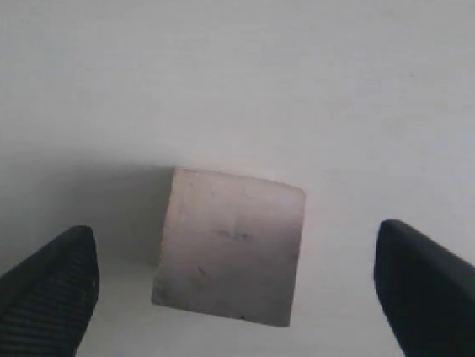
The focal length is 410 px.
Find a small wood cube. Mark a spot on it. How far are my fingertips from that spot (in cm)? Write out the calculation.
Where the fingertips would meet: pixel (236, 254), depth ≈ 12.0 cm
Small wood cube: pixel (233, 228), depth ≈ 12.0 cm
Forward = object depth - fingertip depth = 12.0 - 12.0 = 0.0 cm
Right of the fingertips ≈ -0.1 cm
Down from the fingertips ≈ -0.8 cm
Straight-line distance = √(forward² + right² + down²) = √(0.0² + (-0.1)² + (-0.8)²) = 0.8 cm
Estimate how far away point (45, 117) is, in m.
0.16
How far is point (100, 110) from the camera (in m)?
0.16
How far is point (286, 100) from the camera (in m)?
0.16
